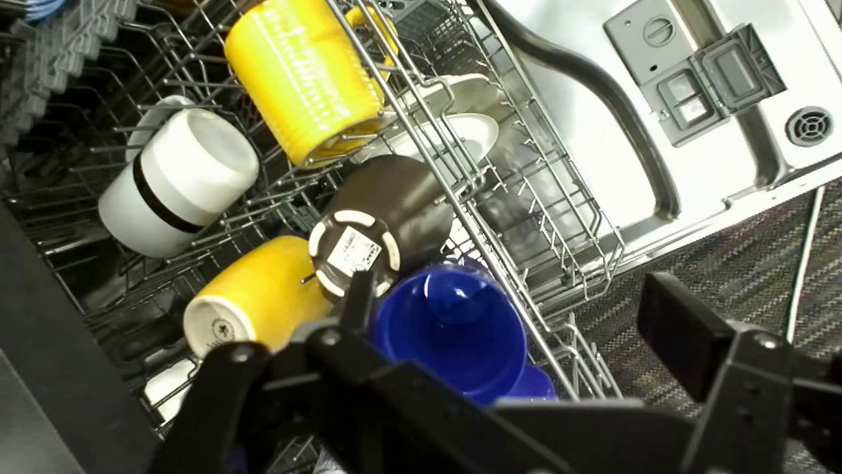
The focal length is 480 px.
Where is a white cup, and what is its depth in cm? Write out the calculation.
Position in the image: (191, 172)
Opposite edges: (120, 242), (235, 127)
Size in the image = √((235 - 120)² + (242 - 127)²) = 163 px
True size ≈ 13.3 cm
Distance from the camera = focal length × true size / size in the image = 480 × 13.3 / 163 = 39.2 cm
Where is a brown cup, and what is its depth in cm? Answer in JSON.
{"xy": [381, 231], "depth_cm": 30.1}
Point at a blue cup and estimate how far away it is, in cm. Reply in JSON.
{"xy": [445, 324], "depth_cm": 41.9}
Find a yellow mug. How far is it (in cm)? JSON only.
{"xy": [255, 301], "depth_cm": 33.3}
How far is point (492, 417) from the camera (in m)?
0.081
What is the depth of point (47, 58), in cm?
33.8
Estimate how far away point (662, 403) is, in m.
1.008
